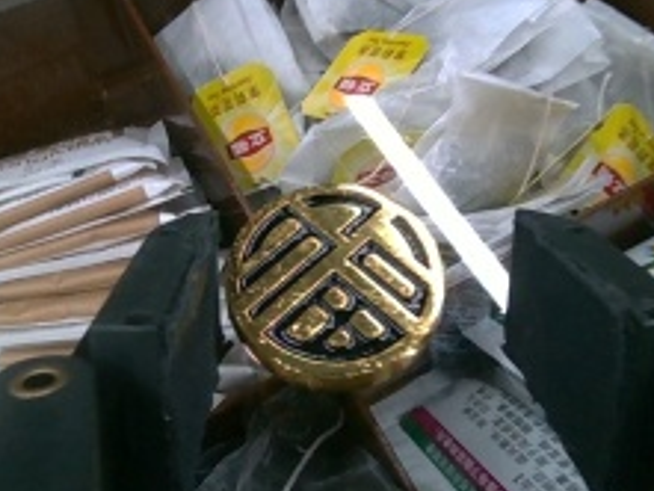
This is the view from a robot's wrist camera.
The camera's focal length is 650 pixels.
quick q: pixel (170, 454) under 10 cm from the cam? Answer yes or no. yes
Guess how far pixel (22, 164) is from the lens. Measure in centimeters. Roughly 17.0 cm.
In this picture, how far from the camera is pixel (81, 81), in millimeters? It's 193 mm away.
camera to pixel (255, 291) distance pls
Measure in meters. Estimated at 0.097 m.
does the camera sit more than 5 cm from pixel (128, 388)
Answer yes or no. yes
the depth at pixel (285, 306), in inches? Looks like 3.7 in.
